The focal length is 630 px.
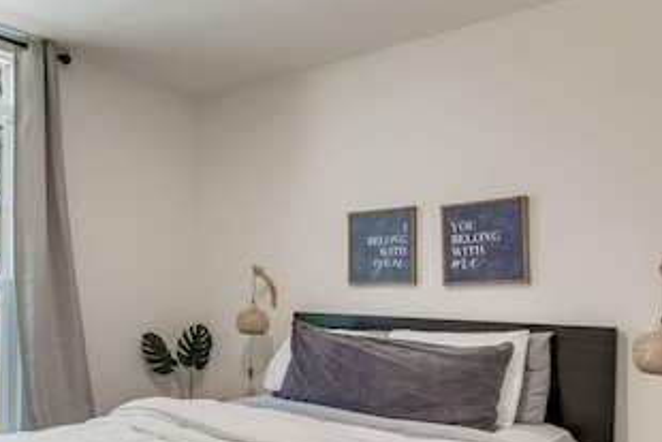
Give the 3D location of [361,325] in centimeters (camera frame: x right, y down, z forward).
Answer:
(15, 57, 335)

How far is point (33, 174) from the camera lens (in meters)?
3.21

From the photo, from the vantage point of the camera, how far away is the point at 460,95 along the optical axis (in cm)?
330

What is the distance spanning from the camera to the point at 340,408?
276cm

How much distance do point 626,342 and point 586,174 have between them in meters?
0.75

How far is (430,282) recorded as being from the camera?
3.29 m

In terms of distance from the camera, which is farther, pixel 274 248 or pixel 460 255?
pixel 274 248

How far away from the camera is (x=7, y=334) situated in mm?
3182

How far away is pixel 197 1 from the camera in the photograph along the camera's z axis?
9.60 feet

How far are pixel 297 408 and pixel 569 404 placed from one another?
46.1 inches

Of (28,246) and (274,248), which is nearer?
(28,246)

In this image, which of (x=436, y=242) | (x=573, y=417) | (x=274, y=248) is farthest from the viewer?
(x=274, y=248)

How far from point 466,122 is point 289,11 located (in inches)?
39.9

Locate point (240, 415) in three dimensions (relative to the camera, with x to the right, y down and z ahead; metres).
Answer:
(-0.36, 0.76, 2.35)

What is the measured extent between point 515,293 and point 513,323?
143 millimetres

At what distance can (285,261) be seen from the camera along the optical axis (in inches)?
150

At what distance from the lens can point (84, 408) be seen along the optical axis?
3.25 m

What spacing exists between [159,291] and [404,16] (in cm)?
221

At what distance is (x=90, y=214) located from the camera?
3.64 meters

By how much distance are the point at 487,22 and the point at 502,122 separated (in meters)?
0.50

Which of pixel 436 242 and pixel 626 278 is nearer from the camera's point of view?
pixel 626 278

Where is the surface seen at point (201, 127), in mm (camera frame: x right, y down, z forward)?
(-907, -635, 4339)

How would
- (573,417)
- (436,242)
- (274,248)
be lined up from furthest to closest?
(274,248) → (436,242) → (573,417)
